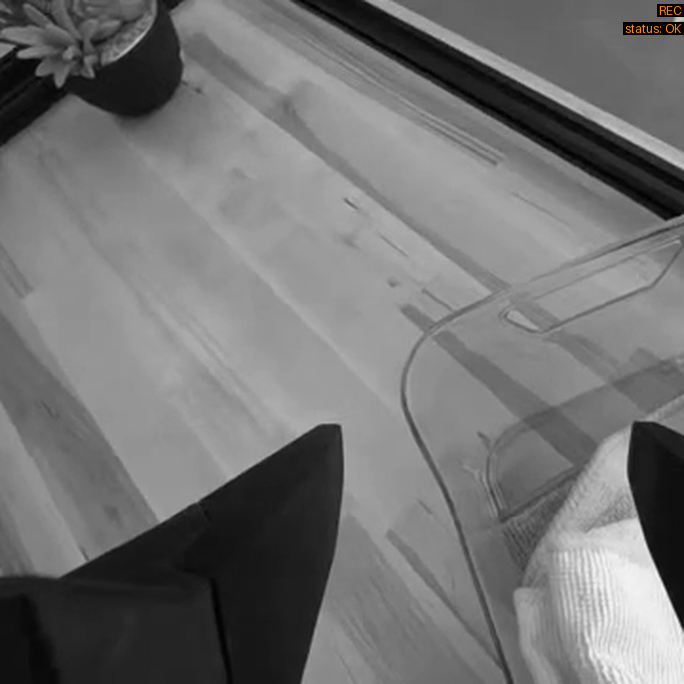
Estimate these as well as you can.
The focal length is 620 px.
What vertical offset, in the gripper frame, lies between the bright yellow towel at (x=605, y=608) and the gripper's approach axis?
Down: 9.3 cm.
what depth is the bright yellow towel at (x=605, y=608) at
19.7 cm.
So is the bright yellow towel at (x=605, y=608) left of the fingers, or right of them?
Right.
